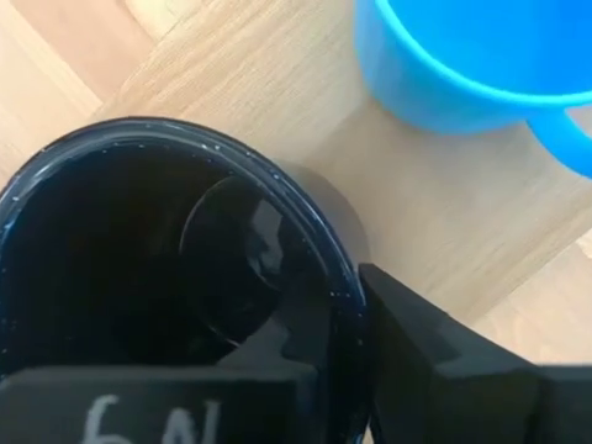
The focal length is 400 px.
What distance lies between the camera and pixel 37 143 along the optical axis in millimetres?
241

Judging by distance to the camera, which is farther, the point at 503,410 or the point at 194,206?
the point at 194,206

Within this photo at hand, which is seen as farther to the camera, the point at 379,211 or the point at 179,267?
the point at 379,211

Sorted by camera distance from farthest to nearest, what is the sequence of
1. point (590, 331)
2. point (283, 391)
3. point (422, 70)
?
point (590, 331) → point (422, 70) → point (283, 391)

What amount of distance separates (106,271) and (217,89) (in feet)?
0.319

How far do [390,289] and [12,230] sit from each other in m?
0.088

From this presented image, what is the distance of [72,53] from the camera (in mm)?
230

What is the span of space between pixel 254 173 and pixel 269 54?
0.385 ft

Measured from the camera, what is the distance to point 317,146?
0.597 feet

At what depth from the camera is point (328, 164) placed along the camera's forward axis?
0.598 feet

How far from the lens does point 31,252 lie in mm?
103

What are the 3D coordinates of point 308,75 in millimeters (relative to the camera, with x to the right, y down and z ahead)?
(6, -65, 179)

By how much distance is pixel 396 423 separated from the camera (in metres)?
0.074

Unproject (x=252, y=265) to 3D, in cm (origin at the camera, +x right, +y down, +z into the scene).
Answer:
(-1.7, 1.7, 16.2)

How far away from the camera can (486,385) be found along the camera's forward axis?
47 millimetres

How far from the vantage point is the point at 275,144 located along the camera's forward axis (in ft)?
0.605

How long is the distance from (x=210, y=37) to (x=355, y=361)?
0.521 feet
